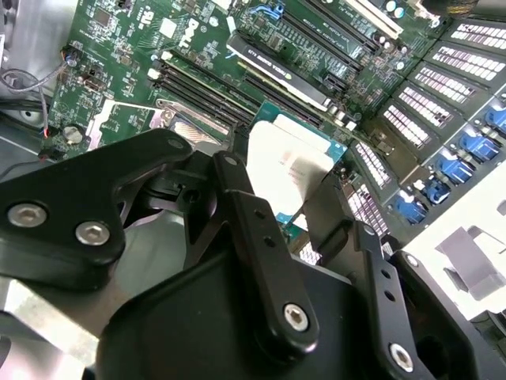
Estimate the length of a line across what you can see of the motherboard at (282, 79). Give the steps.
Physical size: about 33.2 cm
Endpoints: (58, 79), (403, 79)
Size in pixels = 403 - 58 = 345 px
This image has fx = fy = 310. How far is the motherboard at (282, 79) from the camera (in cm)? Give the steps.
Depth = focal length * physical size / size in pixels = 310 * 33.2 / 345 = 29.8 cm
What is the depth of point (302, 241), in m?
0.366
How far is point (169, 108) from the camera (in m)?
0.308
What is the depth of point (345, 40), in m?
0.277
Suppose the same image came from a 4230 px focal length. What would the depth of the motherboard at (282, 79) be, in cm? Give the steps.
Depth = focal length * physical size / size in pixels = 4230 * 33.2 / 345 = 407.1 cm
